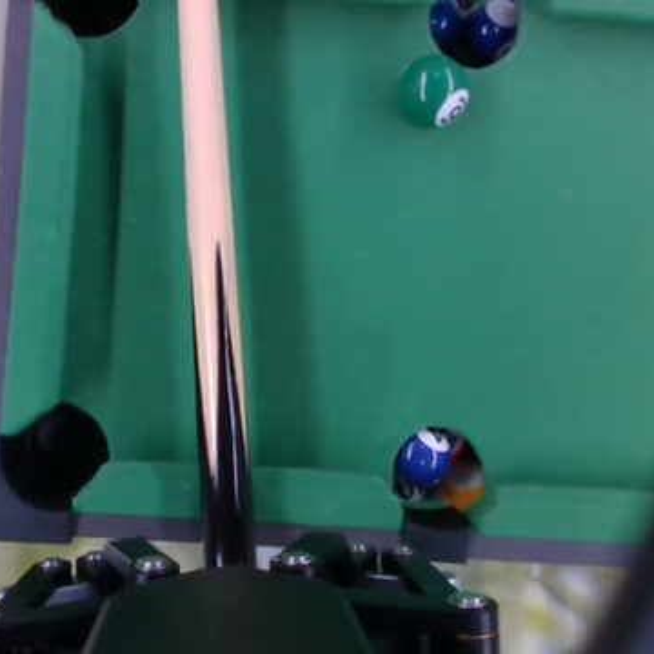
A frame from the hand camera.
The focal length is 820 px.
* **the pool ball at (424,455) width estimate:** 2.1 centimeters
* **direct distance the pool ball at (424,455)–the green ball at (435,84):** 13.8 centimeters
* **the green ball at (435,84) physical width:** 2.5 centimeters
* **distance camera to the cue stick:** 27.8 centimeters
